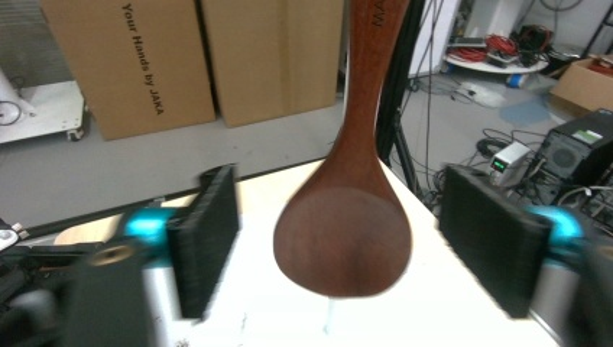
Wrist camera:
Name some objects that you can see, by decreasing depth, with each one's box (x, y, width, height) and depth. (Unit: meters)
- black electronic device: [448, 38, 39, 10]; 2.401 m
- red cable: [450, 48, 37, 14]; 2.383 m
- red cable: [486, 35, 32, 20]; 2.270 m
- black electronic device: [484, 52, 34, 16]; 2.256 m
- white round table: [444, 56, 104, 19]; 2.237 m
- brown cardboard box: [551, 59, 62, 52]; 1.850 m
- white wheeled cart: [0, 81, 84, 62]; 1.849 m
- brown cardboard box: [201, 0, 142, 127]; 1.710 m
- brown cardboard box: [40, 0, 175, 139]; 1.552 m
- white power adapter: [487, 142, 44, 45]; 1.416 m
- black tripod stand: [376, 0, 49, 198]; 1.324 m
- black electronic device: [581, 163, 32, 74]; 1.278 m
- black electronic device: [516, 108, 97, 97]; 1.197 m
- brown wooden spatula: [273, 0, 139, 298]; 0.137 m

